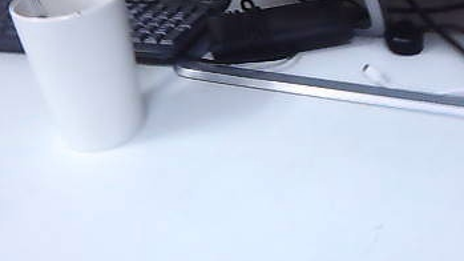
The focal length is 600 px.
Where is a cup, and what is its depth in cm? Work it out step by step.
Location: (77, 47)
Edge pixels: (38, 79), (132, 47)
Apparent size = √((132 - 38)² + (79 - 47)²) = 99 px
True size ≈ 7.6 cm
Depth = focal length × true size / apparent size = 600 × 7.6 / 99 = 46.1 cm
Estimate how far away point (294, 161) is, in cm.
46.5
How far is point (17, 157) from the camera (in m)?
0.505
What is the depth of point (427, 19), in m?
0.622
